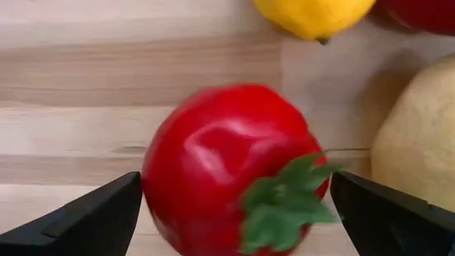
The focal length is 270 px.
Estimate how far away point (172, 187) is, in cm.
9.4
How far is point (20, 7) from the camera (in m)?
0.14
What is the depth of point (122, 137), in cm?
14.3
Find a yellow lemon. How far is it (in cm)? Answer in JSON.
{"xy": [315, 11], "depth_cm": 9.6}
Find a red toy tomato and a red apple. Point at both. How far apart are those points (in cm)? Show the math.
Red toy tomato: pixel (234, 215), depth: about 9.2 cm
Red apple: pixel (432, 9), depth: about 9.6 cm
Gap in the image plane: about 10.2 cm
Depth gap = 9.6 - 9.2 = 0.4 cm
Total distance = sqrt(gap in the image plane^2 + depth gap^2) = sqrt(10.2^2 + 0.4^2) = 10.2 cm
